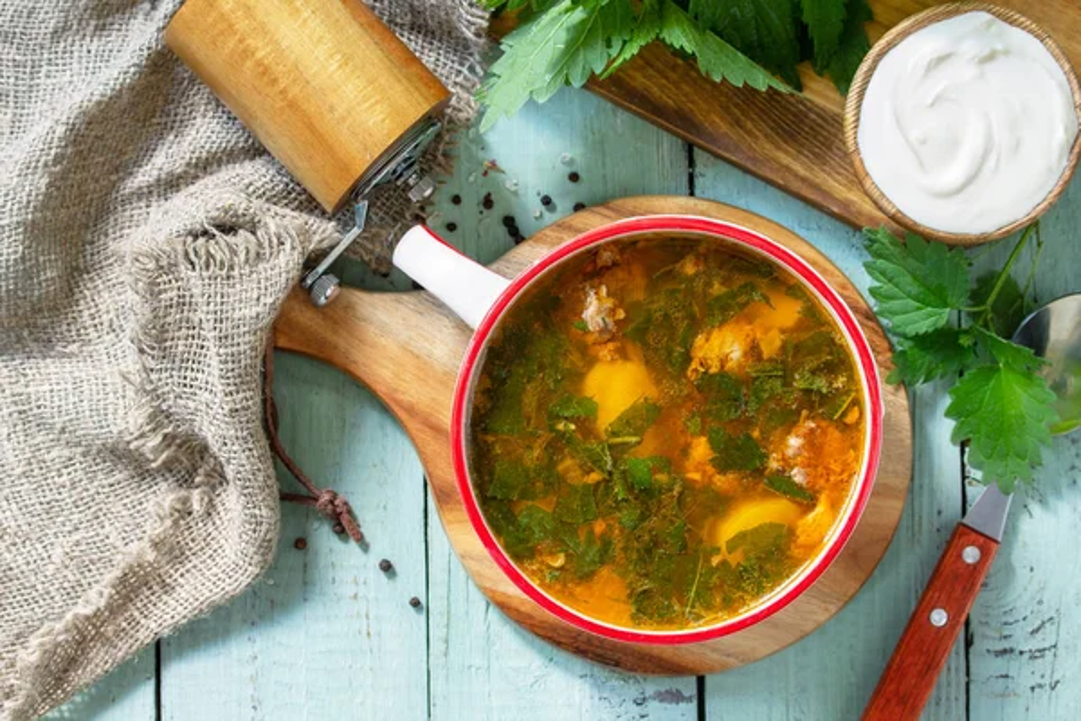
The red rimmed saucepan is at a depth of 694 mm.
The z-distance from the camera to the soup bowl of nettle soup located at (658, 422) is 709 mm.
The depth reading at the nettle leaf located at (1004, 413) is 724 mm.
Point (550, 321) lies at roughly 716 mm from the camera.
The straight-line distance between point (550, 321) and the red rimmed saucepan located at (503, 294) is 29 mm.
